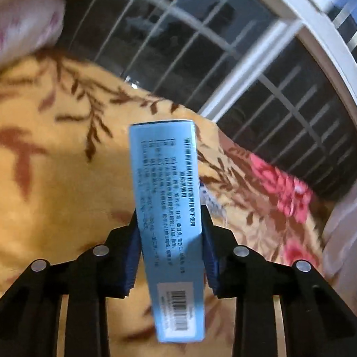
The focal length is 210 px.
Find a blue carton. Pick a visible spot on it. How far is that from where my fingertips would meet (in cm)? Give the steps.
Where the fingertips would meet: at (172, 217), depth: about 13.1 cm
Blue carton: at (167, 230), depth: about 9.8 cm
Ahead = object depth - fingertip depth = 9.8 - 13.1 = -3.3 cm
Right of the fingertips: about -0.2 cm
Down from the fingertips: about -0.2 cm
Total distance = sqrt(ahead^2 + right^2 + down^2) = sqrt((-3.3)^2 + (-0.2)^2 + (-0.2)^2) = 3.3 cm
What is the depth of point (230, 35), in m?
0.522
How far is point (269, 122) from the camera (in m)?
0.696
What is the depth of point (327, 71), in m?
0.438
